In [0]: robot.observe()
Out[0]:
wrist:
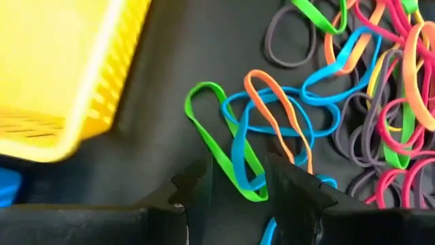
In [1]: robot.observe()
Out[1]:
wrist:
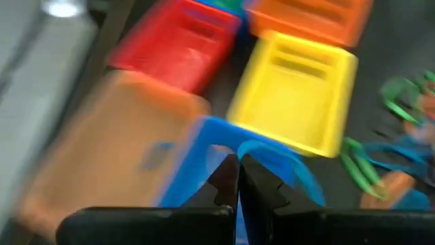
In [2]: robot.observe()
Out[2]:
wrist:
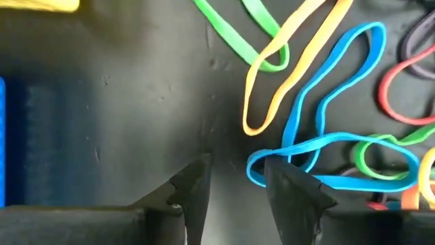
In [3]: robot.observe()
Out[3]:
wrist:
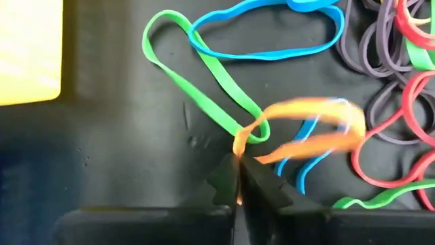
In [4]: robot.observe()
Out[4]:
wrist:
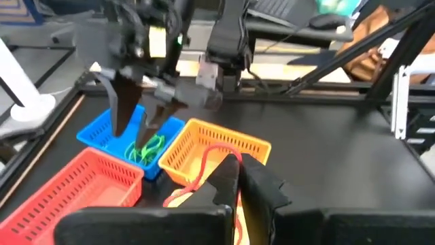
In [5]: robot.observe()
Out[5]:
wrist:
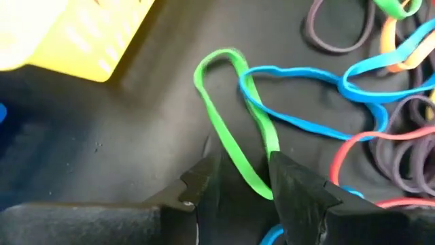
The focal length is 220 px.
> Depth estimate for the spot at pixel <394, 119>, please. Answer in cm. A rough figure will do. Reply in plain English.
I'd estimate 11 centimetres.
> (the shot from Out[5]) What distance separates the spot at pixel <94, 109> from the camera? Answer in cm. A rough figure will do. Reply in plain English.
11 centimetres, roughly.
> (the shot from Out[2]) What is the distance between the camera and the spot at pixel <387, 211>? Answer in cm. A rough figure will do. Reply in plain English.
Maybe 4 centimetres.
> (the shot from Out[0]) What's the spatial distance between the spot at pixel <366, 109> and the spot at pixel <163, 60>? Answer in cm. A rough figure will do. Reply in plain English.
Best guess: 14 centimetres.
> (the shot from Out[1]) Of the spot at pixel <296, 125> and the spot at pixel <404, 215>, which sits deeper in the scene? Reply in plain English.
The more distant is the spot at pixel <296, 125>.
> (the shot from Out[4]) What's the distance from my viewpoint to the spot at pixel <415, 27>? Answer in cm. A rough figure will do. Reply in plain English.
Approximately 41 centimetres.
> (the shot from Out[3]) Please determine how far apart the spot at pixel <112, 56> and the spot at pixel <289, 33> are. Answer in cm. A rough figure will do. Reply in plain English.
It comes to 9 centimetres.
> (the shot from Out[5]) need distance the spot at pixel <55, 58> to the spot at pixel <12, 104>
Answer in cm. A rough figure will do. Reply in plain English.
About 6 centimetres, straight-line.
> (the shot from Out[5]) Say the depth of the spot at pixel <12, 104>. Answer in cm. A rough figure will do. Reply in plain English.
About 11 centimetres.
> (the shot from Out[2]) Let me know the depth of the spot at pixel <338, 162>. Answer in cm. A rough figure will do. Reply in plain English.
About 12 centimetres from the camera.
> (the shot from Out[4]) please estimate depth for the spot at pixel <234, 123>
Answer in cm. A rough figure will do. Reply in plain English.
Roughly 48 centimetres.
